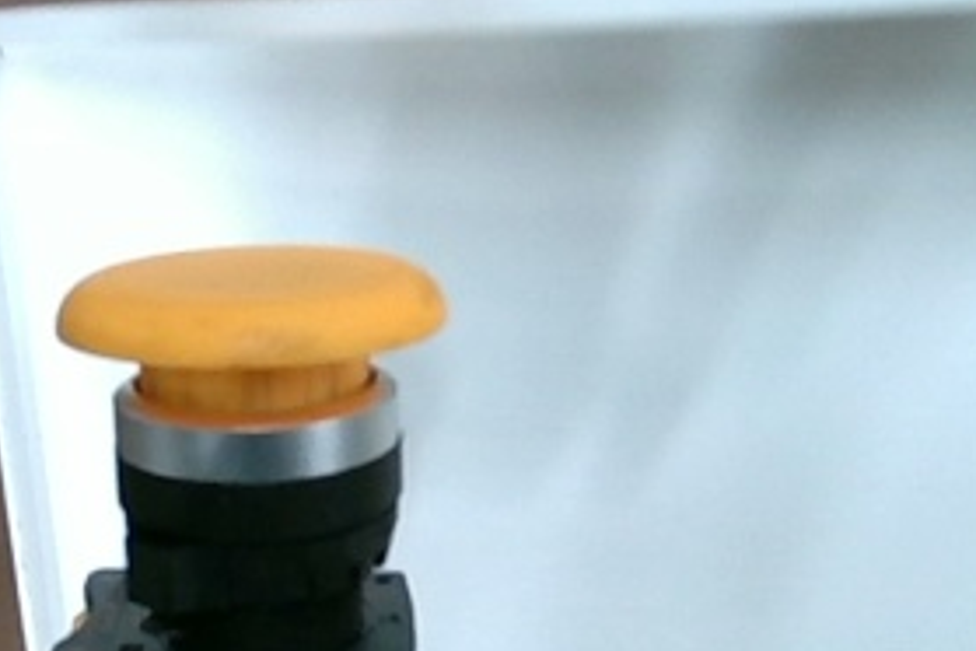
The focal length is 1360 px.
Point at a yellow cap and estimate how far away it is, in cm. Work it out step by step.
Location: (264, 327)
Opposite edges: (61, 332), (432, 332)
Size in the image = 432 - 61 = 371 px
Actual size ~ 3.8 cm
Distance from the camera = focal length * actual size / size in the image = 1360 * 3.8 / 371 = 13.9 cm
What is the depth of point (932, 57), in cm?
22.7
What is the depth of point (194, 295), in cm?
13.6
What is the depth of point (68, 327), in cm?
14.1
